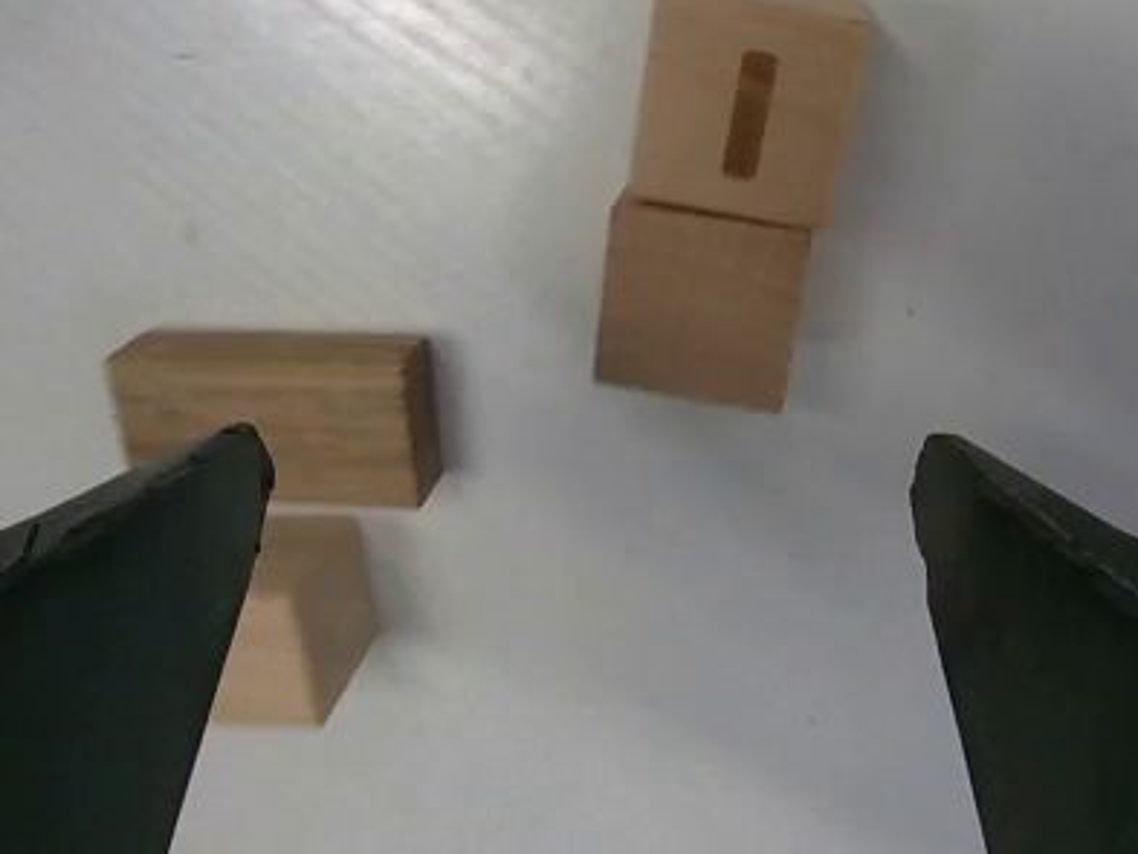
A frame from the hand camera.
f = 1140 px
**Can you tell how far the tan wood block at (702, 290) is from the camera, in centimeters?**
17.0

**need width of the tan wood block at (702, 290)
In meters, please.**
0.029

